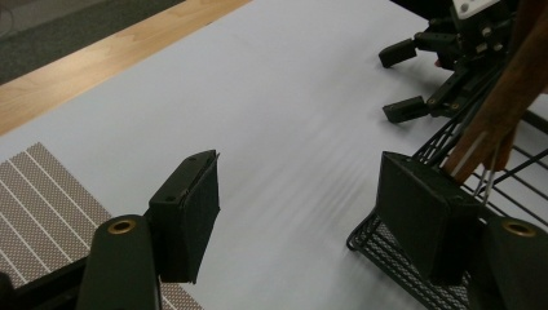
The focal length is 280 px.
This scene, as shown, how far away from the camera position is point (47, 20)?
4.226ft

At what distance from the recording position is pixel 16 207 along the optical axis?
0.21 metres

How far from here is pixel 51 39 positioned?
1.23 metres

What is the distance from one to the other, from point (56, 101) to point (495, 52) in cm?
42.7

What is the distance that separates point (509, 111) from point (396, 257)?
0.543 feet

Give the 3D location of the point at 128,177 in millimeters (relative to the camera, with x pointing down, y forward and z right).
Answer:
(19, 236, -123)

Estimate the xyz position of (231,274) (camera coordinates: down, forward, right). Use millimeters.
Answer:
(89, 209, -32)

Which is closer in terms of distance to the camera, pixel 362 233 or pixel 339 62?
pixel 362 233

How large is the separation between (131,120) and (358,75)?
26.0 cm

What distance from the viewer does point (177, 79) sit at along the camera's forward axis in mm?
299

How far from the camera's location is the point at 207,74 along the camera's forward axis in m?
0.31

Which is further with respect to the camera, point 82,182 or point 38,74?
point 38,74

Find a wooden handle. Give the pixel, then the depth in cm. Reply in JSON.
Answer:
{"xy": [504, 110], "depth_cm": 8.7}

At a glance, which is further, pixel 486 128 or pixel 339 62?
pixel 339 62

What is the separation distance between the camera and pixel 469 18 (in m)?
0.23

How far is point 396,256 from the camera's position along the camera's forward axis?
221 mm

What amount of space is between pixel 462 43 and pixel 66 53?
57.58 inches

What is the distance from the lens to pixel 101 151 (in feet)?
0.80
